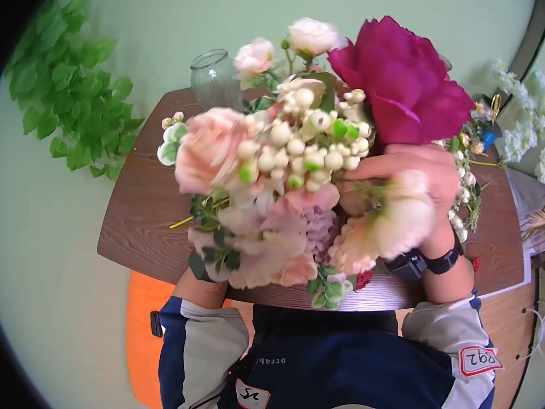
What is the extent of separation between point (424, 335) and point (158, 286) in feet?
2.737

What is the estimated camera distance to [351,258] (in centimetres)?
13.4

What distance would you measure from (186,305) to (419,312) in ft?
1.236

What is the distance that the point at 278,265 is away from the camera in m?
0.136

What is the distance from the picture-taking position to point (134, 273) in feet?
2.331

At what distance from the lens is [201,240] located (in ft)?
0.446

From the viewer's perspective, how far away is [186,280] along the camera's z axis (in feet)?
0.989

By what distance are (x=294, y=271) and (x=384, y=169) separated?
3.85 inches

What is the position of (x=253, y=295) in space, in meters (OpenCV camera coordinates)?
(-0.036, 0.153, 0.330)

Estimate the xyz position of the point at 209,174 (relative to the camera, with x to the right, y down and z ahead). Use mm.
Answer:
(-36, -17, 114)

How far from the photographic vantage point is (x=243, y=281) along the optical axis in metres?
0.147

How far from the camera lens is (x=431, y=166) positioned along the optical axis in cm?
10.5

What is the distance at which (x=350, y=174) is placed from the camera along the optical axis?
0.451 feet

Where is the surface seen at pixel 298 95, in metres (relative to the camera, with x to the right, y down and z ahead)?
(0.012, -0.057, 0.098)

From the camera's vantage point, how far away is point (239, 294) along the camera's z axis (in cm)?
32.9
